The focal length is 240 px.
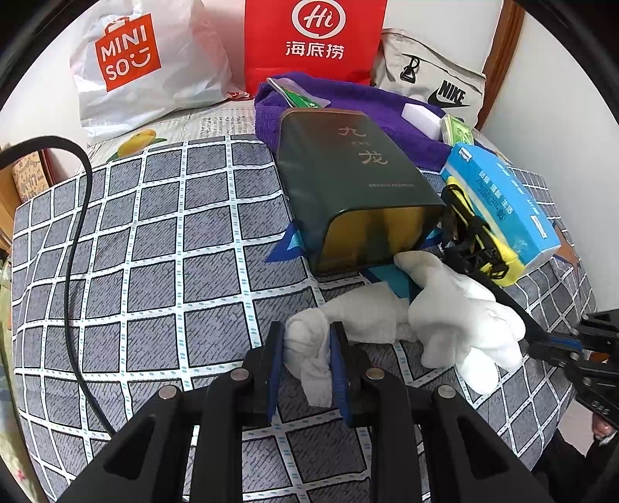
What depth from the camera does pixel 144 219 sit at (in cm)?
15.8

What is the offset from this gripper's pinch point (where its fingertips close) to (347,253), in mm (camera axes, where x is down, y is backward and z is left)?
(-44, -8, -25)

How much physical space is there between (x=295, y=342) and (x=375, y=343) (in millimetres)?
50

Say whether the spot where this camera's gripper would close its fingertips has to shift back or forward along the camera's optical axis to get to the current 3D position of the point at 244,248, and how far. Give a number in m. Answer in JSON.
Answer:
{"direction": "forward", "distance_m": 0.024}

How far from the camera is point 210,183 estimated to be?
0.178 m

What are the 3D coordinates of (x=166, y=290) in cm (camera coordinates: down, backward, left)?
(1.4, -13.3, 8.9)

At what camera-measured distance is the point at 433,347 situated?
0.117 metres

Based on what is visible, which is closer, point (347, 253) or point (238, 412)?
point (238, 412)

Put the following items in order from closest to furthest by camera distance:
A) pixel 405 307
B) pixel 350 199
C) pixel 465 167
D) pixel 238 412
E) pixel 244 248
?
pixel 238 412
pixel 350 199
pixel 405 307
pixel 244 248
pixel 465 167

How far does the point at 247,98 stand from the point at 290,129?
25.9 centimetres

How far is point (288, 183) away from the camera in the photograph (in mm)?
168

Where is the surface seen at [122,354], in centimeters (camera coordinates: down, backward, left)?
(5.2, -10.6, 11.1)

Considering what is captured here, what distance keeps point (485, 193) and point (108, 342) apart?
345mm

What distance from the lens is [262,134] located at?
0.589 feet

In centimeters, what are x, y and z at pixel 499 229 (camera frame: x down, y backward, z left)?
(-4.0, -17.7, -19.4)

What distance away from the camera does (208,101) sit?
27.0 centimetres

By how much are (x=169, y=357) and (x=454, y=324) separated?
0.156m

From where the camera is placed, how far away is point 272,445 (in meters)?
0.095

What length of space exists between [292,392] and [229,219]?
123mm

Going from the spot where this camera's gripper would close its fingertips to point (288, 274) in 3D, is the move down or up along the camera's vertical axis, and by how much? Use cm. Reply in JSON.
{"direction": "up", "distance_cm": 3.1}

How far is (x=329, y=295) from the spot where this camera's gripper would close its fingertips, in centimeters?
2.8

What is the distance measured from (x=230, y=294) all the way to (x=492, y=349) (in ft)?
0.533

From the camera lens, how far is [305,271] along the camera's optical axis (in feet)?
0.487

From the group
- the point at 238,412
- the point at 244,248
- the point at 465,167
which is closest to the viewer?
the point at 238,412

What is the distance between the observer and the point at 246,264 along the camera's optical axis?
0.487 feet

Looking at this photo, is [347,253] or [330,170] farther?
[347,253]
